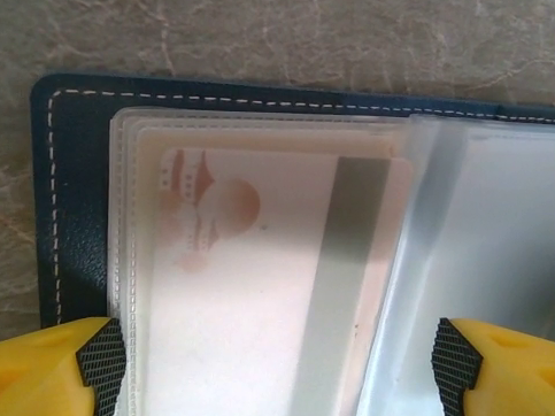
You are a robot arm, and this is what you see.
Horizontal and vertical move so the jaws point at the open card holder at (71, 183)? No need to be exact.
left 38mm and up 34mm
From this vantage point, how far off is the open card holder at (71, 183)? No need to be exact.
about 83mm
